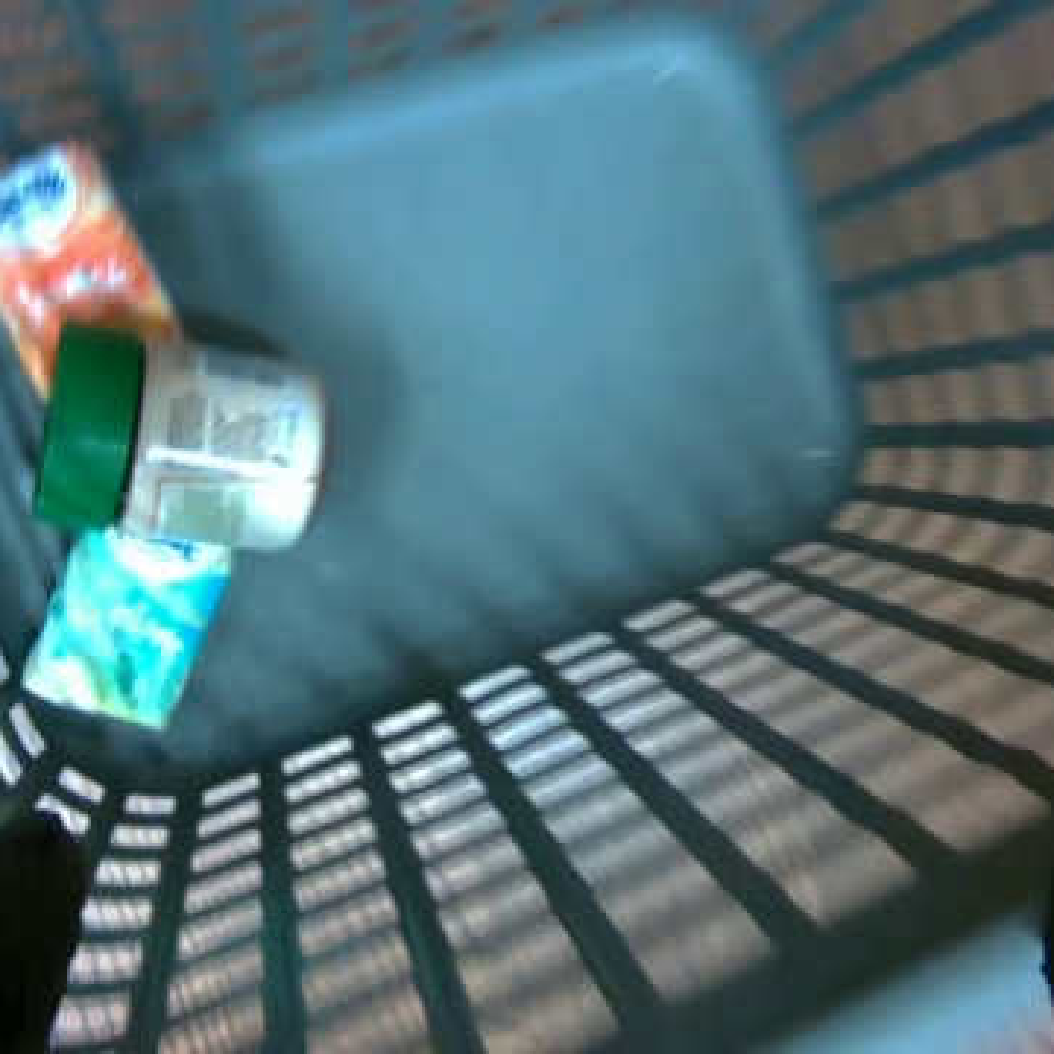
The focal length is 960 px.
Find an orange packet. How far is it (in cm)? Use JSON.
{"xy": [57, 253], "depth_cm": 31.9}
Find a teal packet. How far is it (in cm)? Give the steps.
Location: (141, 584)
Edge pixels: (57, 592), (195, 649)
Span in the image = √((195 − 57)² + (649 − 592)²) = 149 px
Physical span ≈ 5.0 cm
Distance = focal length × physical span / span in the image = 960 × 5.0 / 149 = 32.2 cm
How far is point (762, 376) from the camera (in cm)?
42.0
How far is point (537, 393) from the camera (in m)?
0.394
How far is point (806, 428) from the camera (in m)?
0.427
